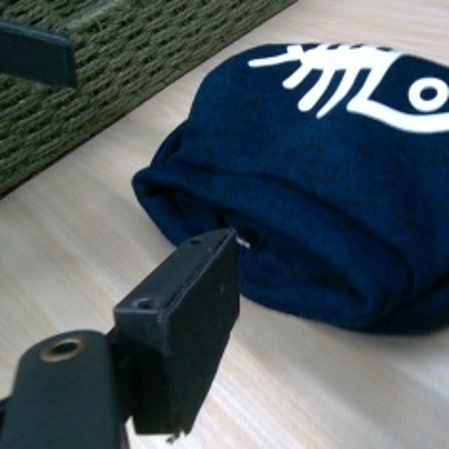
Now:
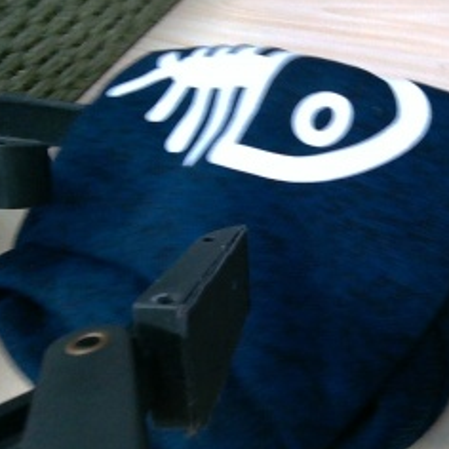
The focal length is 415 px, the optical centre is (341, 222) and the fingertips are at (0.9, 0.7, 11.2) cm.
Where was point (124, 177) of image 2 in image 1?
[261, 123]
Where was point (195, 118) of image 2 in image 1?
[321, 88]
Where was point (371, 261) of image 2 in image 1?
out of view
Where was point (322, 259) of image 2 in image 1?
[427, 178]
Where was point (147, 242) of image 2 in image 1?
[295, 157]
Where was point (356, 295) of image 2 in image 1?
out of view
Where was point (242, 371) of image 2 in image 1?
[379, 225]
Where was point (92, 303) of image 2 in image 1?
[250, 193]
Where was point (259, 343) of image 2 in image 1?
[392, 213]
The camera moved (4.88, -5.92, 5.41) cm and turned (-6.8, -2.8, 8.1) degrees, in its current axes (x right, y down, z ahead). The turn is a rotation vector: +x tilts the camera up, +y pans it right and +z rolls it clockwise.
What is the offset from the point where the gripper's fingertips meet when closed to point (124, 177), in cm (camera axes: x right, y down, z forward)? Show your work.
In image 1: (261, 123)
Lens distortion: small
Without the rotation = (261, 123) rotated by (6.8, 2.8, -8.1) degrees = (262, 82)
Disparity in x = 262 - 124 = 138 px
Pixels from centre = 262 - 341 = -79 px
Depth = (focal length × move right - pixels from centre × move ahead) / disparity = (415 × 4.88 - (-79) × 5.41) / 138 = (2025.2 - (-427.39)) / 138 = 2452.59 / 138 = 17.8 cm
Right of the camera = (x - centre x) × depth / focal length = (124 - 341) × 17.8 / 415 = -9.3 cm
Down from the camera = (y - centre y) × depth / focal length = (177 - 222) × 17.8 / 415 = -1.9 cm
From the fingertips = (right, down, depth) - fingertips = (-9.3, -1.9, 17.8) - (0.9, 0.7, 11.2) = (-10.2, -2.6, 6.6) cm
Between the fingers? no
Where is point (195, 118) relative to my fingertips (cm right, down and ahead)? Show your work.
In image 1: (321, 88)
Lens distortion: small
Without the rotation = (321, 88) rotated by (6.8, 2.8, -8.1) degrees = (318, 35)
Disparity in x = 318 - 195 = 123 px
Pixels from centre = 318 - 341 = -23 px
Depth = (focal length × move right - pixels from centre × move ahead) / disparity = (415 × 4.88 - (-23) × 5.41) / 123 = (2025.2 - (-124.43)) / 123 = 2149.63 / 123 = 17.5 cm
Right of the camera = (x - centre x) × depth / focal length = (195 - 341) × 17.5 / 415 = -6.2 cm
Down from the camera = (y - centre y) × depth / focal length = (118 - 222) × 17.5 / 415 = -4.4 cm
From the fingertips = (right, down, depth) - fingertips = (-6.2, -4.4, 17.5) - (0.9, 0.7, 11.2) = (-7.1, -5.1, 6.3) cm
Between the fingers? no
